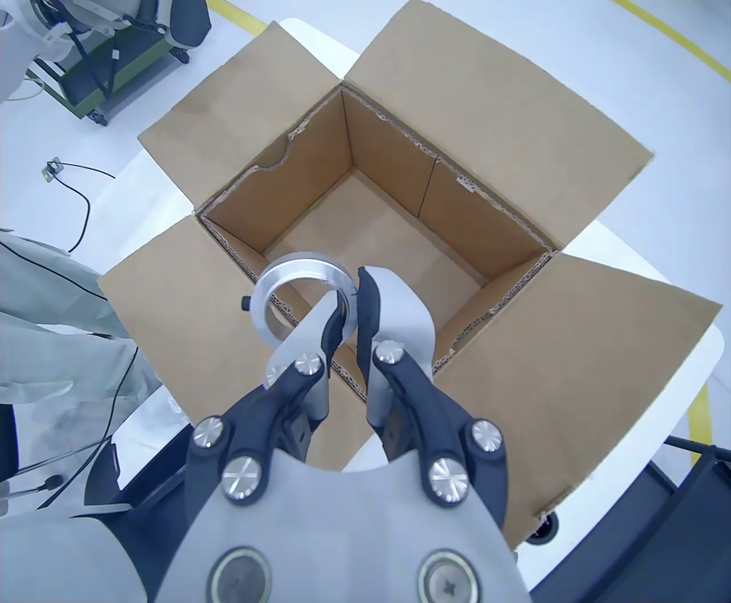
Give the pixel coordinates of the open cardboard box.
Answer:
(388, 154)

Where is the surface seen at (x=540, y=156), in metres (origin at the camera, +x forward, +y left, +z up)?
(0.249, -0.178, 0.130)

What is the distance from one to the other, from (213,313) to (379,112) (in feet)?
0.919

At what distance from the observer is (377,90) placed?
0.959 feet

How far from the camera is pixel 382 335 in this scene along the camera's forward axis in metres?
0.096

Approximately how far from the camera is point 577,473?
0.508ft

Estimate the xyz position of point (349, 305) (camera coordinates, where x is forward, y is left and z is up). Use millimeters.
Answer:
(124, 3, -6)

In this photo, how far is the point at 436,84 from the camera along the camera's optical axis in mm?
274

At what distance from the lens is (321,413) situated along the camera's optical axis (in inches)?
3.55

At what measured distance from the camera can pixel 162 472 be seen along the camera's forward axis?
0.663 meters

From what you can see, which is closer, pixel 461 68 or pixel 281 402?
pixel 281 402

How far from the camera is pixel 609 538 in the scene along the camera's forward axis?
0.385m

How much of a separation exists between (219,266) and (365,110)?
0.241 m

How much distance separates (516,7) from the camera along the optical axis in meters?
1.264

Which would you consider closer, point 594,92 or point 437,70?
point 437,70

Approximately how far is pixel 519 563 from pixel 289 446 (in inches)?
19.75

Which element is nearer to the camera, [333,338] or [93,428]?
[333,338]

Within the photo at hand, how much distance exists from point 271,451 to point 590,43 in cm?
206.6

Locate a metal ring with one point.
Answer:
(297, 268)
